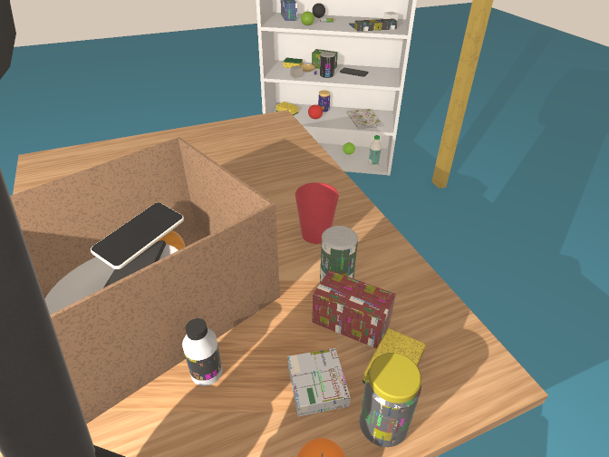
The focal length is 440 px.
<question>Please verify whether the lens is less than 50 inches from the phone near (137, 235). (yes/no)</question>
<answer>Yes.</answer>
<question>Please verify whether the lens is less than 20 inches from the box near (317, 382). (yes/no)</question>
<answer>No.</answer>
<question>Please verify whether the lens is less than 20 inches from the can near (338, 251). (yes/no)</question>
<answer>No.</answer>
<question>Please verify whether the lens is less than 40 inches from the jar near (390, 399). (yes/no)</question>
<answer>Yes.</answer>
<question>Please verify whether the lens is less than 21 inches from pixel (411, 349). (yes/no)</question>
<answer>No.</answer>
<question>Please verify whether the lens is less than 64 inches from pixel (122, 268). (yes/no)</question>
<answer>Yes.</answer>
